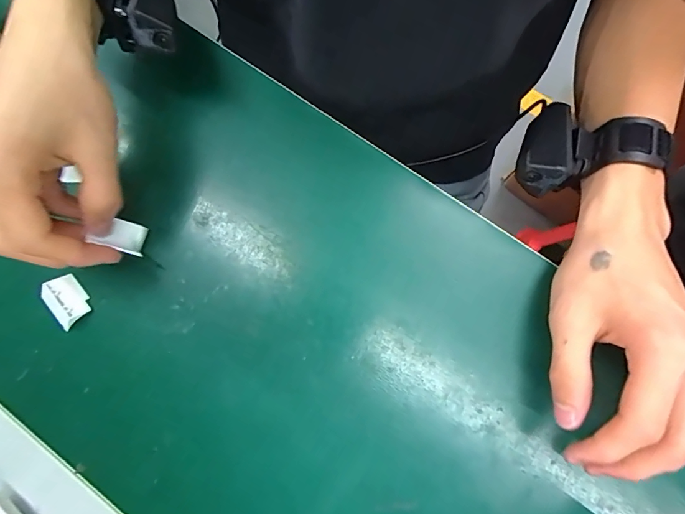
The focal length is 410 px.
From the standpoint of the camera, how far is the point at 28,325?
29.0 centimetres

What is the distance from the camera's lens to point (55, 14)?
22.5 centimetres

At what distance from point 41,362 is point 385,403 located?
0.24 meters

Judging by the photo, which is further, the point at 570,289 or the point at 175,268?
the point at 175,268

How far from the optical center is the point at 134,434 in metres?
0.27

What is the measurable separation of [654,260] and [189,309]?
0.29m

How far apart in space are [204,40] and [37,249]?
0.18m

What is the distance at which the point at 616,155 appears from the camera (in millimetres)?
265

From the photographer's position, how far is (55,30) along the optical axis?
0.732 feet

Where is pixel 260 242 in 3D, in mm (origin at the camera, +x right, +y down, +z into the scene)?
(-59, -10, 296)

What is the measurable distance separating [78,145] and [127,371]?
150 millimetres

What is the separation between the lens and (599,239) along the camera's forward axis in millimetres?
246

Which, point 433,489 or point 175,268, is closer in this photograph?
point 433,489

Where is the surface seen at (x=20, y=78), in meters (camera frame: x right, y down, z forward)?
(-0.168, -0.094, 0.215)

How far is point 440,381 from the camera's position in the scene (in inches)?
10.69

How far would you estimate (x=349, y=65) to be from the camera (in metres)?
0.29

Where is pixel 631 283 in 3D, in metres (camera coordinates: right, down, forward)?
(0.159, 0.014, 0.226)

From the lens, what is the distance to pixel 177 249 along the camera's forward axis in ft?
0.98

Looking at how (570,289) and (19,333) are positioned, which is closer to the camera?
(570,289)

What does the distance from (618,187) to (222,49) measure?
11.40 inches
